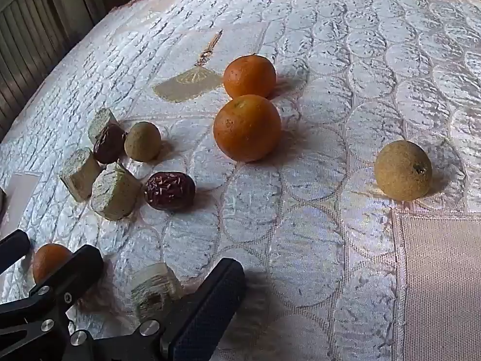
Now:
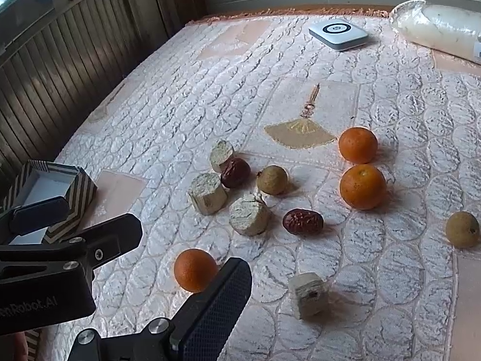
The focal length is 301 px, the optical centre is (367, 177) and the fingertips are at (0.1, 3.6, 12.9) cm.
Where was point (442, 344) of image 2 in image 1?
out of view
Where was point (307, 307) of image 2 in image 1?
[151, 318]
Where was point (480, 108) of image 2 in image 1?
[422, 25]
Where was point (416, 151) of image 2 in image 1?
[332, 78]
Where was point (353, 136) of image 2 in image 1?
[238, 65]
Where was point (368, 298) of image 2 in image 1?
[256, 300]
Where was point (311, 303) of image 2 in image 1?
[155, 312]
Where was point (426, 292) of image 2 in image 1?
[351, 282]
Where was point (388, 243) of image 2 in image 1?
[286, 207]
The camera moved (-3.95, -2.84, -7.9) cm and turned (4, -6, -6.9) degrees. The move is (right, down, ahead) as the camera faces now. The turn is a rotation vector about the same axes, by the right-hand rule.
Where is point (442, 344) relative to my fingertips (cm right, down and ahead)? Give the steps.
Same point in image 1: out of view, so can't triangulate
Depth by eye ~ 16.2 cm
Right of the camera ~ 4.6 cm
Down from the camera ~ 10.4 cm
Offset = (right, down, depth) - fingertips = (4.6, 10.4, 16.2) - (0.1, 3.6, 12.9) = (4.5, 6.8, 3.3) cm
Between the fingers? no
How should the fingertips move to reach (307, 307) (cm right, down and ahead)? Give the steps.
Same point in image 1: (151, 318)
Lens distortion: too large to triangulate
Depth by eye ~ 16.3 cm
Right of the camera ~ -3.5 cm
Down from the camera ~ 7.6 cm
Offset = (right, down, depth) - fingertips = (-3.5, 7.6, 16.3) - (0.1, 3.6, 12.9) = (-3.6, 4.0, 3.4) cm
Between the fingers? no
